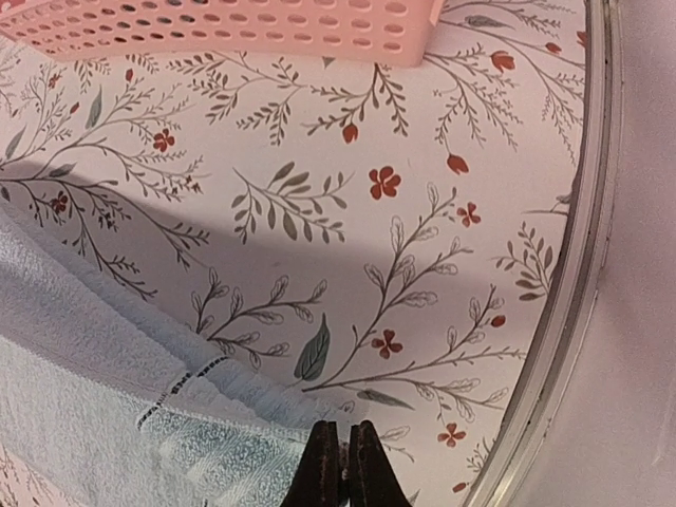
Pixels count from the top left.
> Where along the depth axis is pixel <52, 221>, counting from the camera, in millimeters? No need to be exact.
About 187 mm.
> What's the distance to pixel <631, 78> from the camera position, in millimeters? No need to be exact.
About 204 mm.
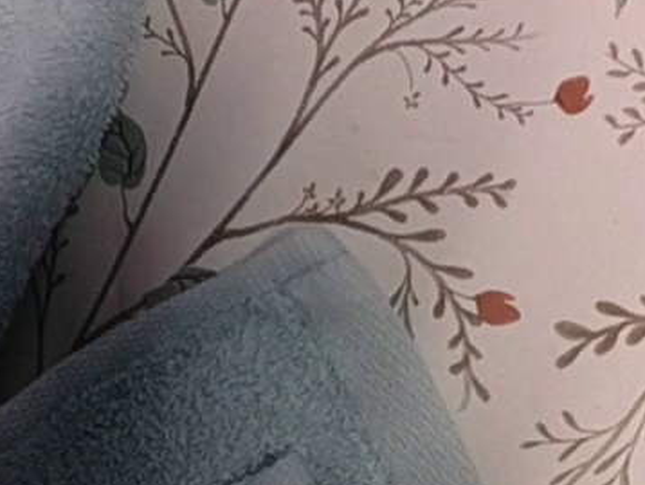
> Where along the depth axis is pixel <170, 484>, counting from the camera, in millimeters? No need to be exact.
About 93 mm.
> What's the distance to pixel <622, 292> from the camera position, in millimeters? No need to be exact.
About 102 mm.
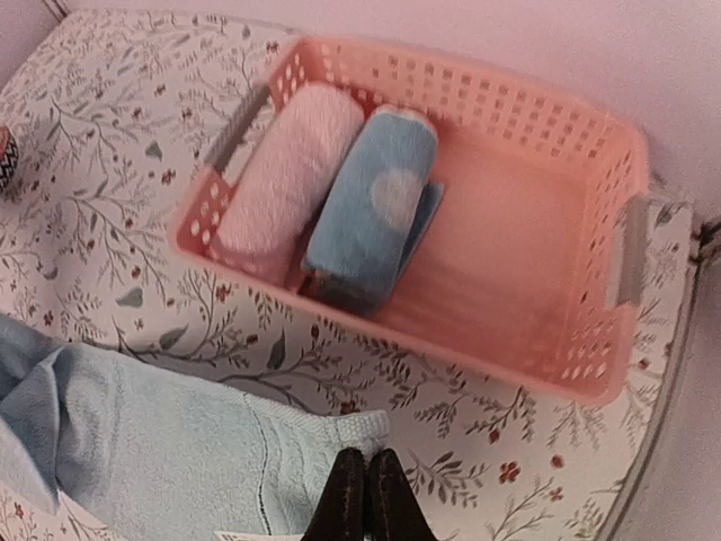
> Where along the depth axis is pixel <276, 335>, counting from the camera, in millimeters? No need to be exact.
About 285 mm.
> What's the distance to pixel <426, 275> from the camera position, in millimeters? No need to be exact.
About 287 mm.
